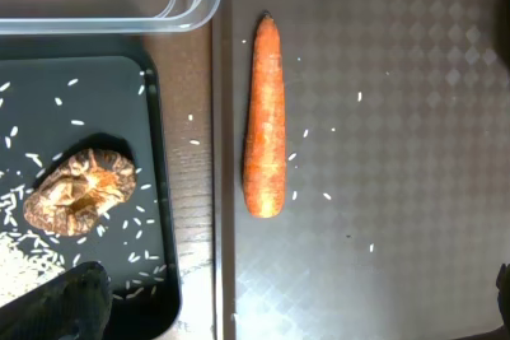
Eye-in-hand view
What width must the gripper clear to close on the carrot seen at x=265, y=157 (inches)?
0.9

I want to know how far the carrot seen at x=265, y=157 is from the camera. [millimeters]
279

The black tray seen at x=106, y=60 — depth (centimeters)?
26.1

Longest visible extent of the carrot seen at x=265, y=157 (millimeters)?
138

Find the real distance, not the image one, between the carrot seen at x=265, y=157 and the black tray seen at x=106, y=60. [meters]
0.119

